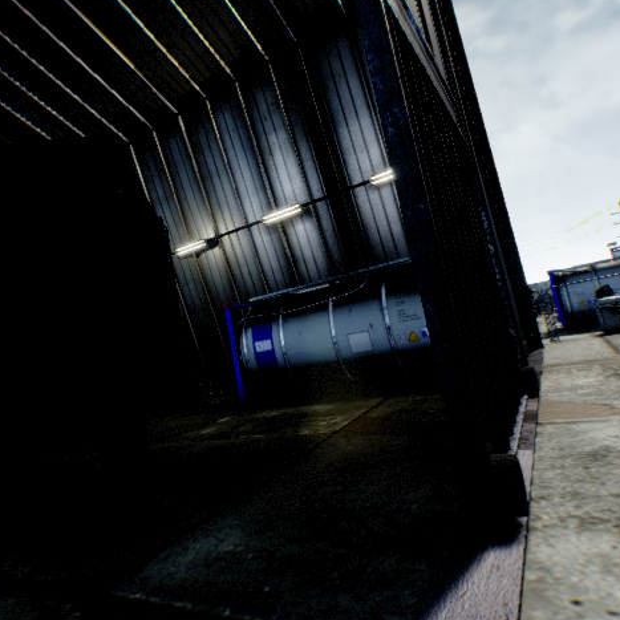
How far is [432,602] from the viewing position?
2449 millimetres

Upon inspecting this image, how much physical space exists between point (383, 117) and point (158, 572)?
13.2 ft

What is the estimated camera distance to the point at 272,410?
10.4 m

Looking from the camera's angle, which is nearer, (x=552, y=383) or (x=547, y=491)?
(x=547, y=491)

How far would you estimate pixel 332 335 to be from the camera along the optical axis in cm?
1116

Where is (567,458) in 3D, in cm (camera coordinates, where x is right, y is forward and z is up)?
(244, 417, -139)

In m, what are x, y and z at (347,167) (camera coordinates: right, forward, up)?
(1.20, 13.65, 4.71)

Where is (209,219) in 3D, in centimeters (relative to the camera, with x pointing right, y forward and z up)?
(-403, 1658, 365)

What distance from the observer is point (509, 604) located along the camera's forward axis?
2.32 meters

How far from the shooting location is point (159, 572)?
347 centimetres

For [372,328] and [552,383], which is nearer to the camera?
[552,383]

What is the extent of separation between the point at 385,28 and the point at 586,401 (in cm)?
546

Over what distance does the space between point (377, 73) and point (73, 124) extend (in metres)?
17.6

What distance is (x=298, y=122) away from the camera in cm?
1395

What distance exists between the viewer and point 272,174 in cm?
1486

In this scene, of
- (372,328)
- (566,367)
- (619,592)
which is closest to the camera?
(619,592)

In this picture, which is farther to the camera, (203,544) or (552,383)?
(552,383)

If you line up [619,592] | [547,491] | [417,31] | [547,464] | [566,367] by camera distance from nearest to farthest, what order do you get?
1. [619,592]
2. [547,491]
3. [547,464]
4. [417,31]
5. [566,367]

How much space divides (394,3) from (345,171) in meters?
9.57

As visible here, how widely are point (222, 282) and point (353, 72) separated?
356 inches

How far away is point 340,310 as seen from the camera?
11.1m

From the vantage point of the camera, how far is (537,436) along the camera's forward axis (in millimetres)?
4969

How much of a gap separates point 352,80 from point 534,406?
1105 cm
